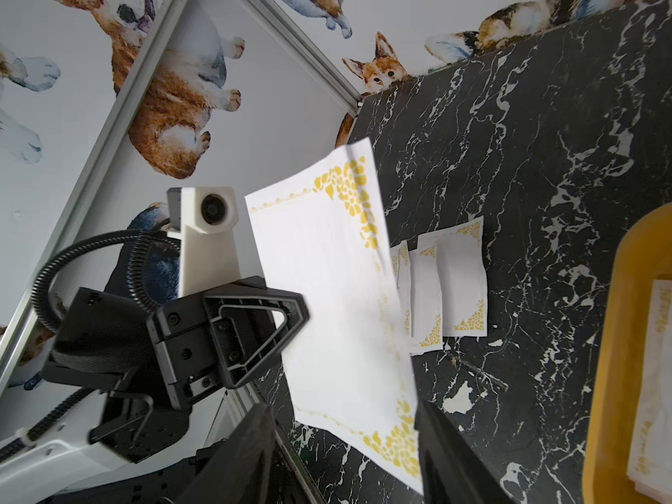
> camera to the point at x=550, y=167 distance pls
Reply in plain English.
The point at x=550, y=167 has a depth from the camera of 327 millimetres.
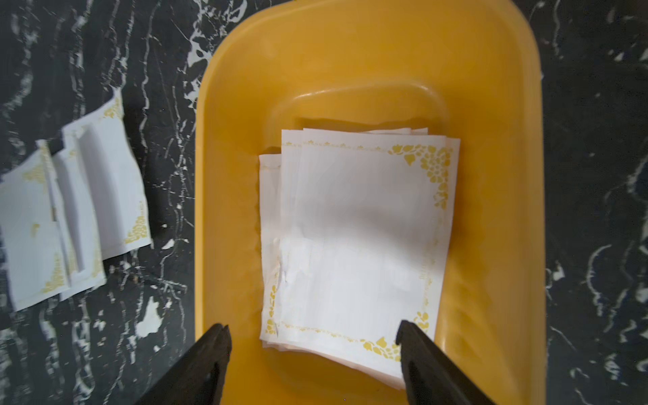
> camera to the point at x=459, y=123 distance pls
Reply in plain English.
The point at x=459, y=123 has a depth from the camera of 142 millimetres.
